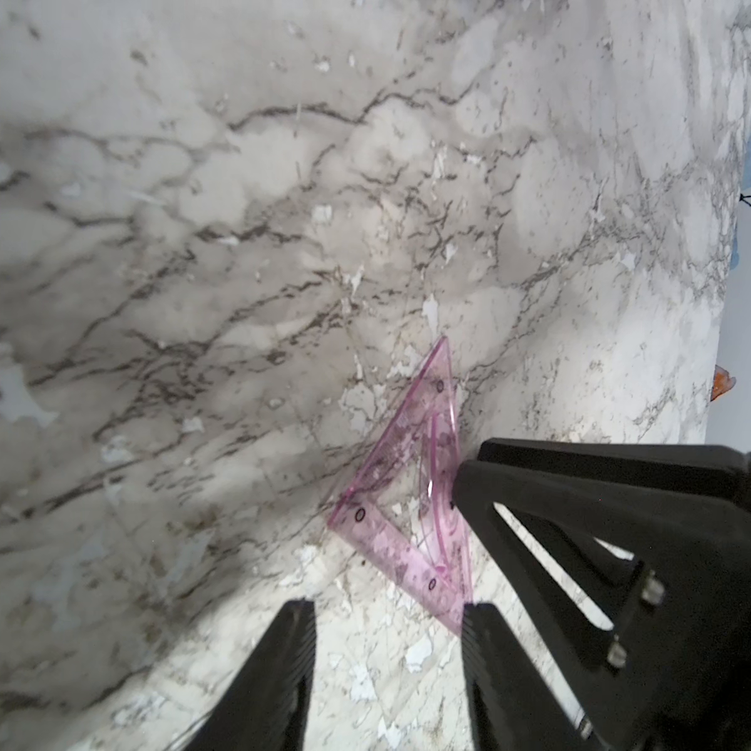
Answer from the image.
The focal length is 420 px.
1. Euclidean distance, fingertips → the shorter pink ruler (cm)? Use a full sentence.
The shorter pink ruler sits 4.9 cm from the gripper's fingertips.
